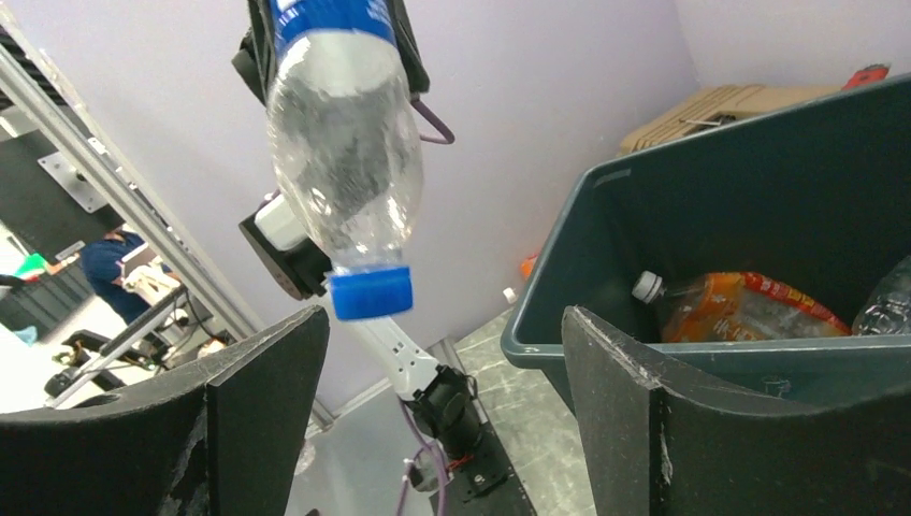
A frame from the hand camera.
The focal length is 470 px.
- Please say distance from gripper finger tip until the bottle near [343, 129].
- From the end effector fingertips to the bottle near [343, 129] it is 6.9 cm.
